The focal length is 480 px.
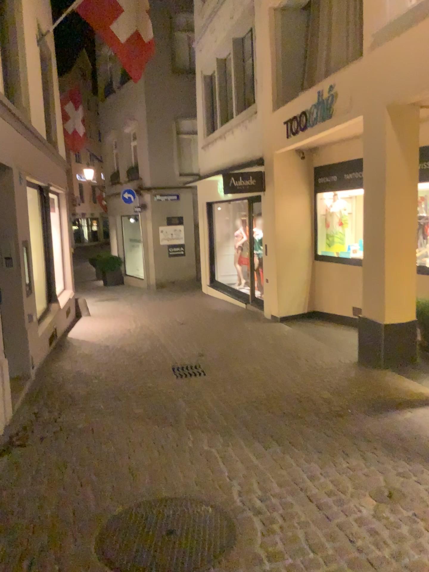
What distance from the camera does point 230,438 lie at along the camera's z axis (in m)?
3.65

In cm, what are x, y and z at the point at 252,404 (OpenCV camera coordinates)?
(36, 114, 435)

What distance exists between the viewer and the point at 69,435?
3.74m

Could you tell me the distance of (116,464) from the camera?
3232 millimetres

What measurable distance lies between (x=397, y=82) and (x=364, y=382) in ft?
9.50

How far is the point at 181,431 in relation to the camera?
380 cm

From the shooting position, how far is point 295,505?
2.67 metres

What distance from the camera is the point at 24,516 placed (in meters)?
2.64

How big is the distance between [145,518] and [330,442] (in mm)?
1506

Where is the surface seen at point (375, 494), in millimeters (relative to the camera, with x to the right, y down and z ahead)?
(928, 1228, 2729)

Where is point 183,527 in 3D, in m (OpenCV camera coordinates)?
(-0.16, 1.31, 2.51)

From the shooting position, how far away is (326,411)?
408 centimetres

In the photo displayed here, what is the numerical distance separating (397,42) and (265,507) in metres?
4.11

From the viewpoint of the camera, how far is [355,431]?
363 centimetres

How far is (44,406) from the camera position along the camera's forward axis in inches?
173
